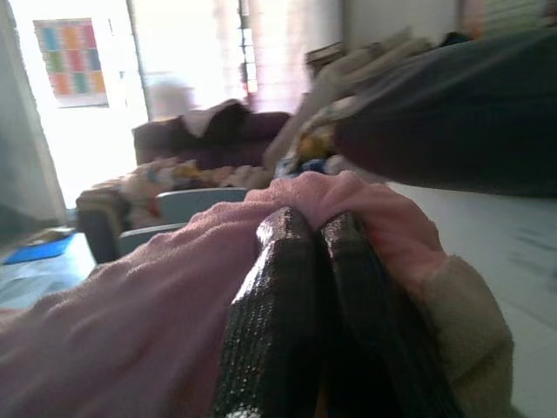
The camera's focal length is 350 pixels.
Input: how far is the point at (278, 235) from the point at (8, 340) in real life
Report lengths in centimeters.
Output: about 8.6cm
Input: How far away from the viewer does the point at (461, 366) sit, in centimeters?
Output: about 7.0cm
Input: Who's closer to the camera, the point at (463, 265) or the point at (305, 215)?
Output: the point at (463, 265)
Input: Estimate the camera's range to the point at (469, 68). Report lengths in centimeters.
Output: about 27.3cm
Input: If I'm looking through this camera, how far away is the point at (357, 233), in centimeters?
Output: about 7.9cm
